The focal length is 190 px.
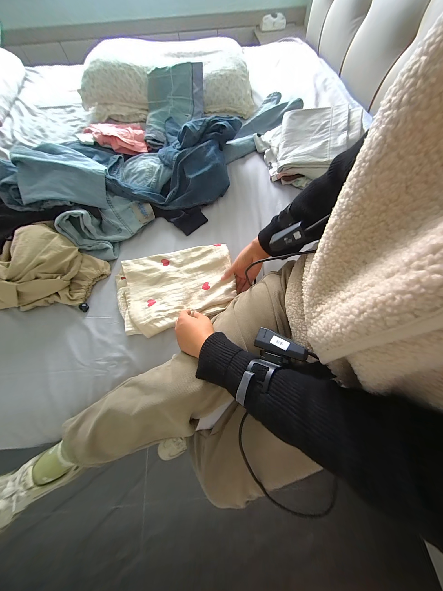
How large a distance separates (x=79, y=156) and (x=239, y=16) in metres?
2.025

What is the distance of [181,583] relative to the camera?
2.079ft

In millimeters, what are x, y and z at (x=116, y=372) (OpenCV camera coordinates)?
(-250, 183, 445)

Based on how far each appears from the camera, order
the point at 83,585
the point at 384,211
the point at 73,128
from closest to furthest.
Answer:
the point at 384,211 → the point at 83,585 → the point at 73,128

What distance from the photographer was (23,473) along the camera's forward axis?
374 mm

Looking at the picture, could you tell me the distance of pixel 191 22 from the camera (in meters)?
1.471

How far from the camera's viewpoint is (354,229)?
16.2cm

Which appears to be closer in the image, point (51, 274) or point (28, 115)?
point (51, 274)

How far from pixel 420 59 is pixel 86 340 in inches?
25.06

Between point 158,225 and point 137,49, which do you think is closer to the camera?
point 158,225

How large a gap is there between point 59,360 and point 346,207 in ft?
2.036

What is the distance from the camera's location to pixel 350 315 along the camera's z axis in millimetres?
138

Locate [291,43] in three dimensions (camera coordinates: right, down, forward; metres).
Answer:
(0.419, -1.516, 1.123)

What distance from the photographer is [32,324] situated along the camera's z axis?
1.565ft

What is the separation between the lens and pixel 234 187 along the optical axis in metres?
0.685

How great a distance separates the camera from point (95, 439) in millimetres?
355

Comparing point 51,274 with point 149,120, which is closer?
point 51,274

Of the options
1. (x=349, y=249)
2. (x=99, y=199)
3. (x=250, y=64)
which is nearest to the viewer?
(x=349, y=249)

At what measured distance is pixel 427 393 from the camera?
0.493 ft

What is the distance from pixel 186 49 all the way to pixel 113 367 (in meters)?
1.390

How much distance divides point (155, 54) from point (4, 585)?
217.4 centimetres

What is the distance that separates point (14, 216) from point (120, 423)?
64.6 centimetres

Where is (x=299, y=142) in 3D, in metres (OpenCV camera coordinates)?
(0.268, -0.528, 0.644)
